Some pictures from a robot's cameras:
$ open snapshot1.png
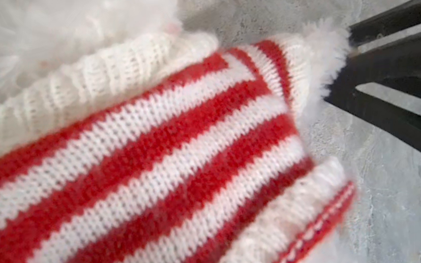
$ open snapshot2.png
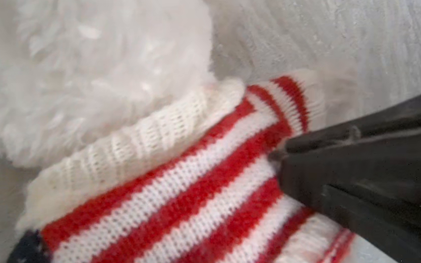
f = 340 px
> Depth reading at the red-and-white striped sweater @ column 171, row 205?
10.5 cm
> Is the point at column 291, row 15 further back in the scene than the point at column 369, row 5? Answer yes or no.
no
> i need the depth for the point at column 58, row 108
11.2 cm
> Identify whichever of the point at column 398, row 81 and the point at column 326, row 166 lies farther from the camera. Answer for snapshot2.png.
the point at column 398, row 81
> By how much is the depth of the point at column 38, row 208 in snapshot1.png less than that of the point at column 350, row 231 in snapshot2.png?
5.3 cm
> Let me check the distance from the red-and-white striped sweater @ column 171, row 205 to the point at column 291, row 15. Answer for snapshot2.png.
25.0 cm
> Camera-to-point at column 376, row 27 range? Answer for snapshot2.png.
39.7 cm
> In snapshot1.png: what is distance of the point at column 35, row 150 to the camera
8.3 cm
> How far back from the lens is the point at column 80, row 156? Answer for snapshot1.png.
8.6 cm
